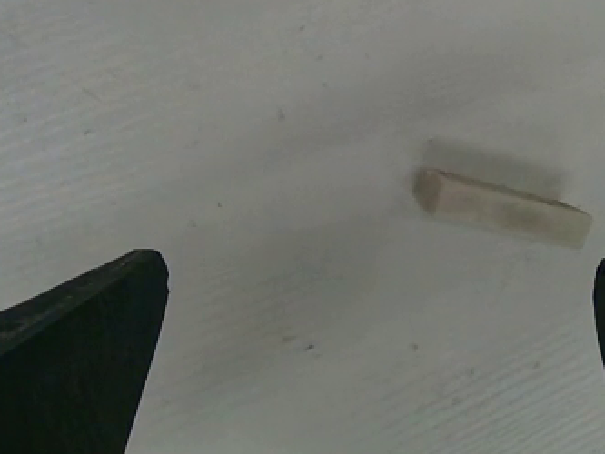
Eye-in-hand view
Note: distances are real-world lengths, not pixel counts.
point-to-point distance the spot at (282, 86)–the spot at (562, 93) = 9 cm.
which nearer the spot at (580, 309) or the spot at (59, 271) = The spot at (59, 271).
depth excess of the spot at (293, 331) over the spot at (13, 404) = 12 cm.
